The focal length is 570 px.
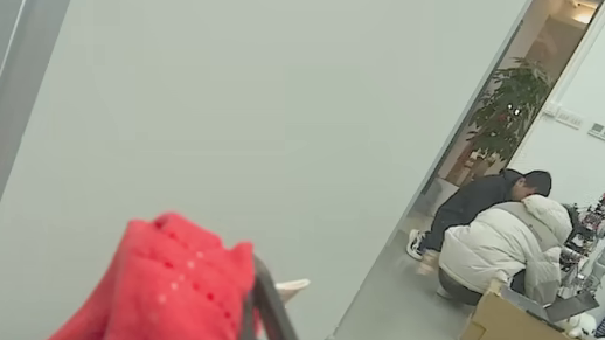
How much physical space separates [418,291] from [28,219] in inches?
118.33

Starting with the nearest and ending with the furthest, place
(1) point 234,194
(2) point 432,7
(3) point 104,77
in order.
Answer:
(3) point 104,77 → (1) point 234,194 → (2) point 432,7

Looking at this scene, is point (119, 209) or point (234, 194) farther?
point (234, 194)

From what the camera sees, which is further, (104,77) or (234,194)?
(234,194)

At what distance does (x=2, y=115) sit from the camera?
56.2cm

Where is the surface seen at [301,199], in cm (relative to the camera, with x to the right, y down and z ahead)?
(-0.1, 5.4, 104.3)

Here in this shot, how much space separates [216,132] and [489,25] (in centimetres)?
69.2

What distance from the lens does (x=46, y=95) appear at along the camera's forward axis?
59.2 cm

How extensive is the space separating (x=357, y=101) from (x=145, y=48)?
1.505 ft

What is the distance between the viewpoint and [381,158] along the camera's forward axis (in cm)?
117.9

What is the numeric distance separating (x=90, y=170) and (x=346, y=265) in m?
0.75

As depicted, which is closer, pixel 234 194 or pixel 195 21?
pixel 195 21

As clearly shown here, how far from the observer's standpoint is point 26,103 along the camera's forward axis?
1.898 feet

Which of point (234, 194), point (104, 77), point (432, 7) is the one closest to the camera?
point (104, 77)

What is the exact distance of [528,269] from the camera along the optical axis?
3150mm

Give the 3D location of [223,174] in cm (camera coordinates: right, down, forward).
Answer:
(-11.7, 0.7, 85.8)

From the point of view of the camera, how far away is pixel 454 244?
3373 mm

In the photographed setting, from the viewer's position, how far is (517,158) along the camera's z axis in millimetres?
4634

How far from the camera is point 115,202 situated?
72.4 centimetres

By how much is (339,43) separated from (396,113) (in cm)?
27.1

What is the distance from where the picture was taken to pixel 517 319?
271.4cm

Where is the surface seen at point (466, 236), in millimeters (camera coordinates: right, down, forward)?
(908, 383, 3364)

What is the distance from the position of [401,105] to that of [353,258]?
36.0cm
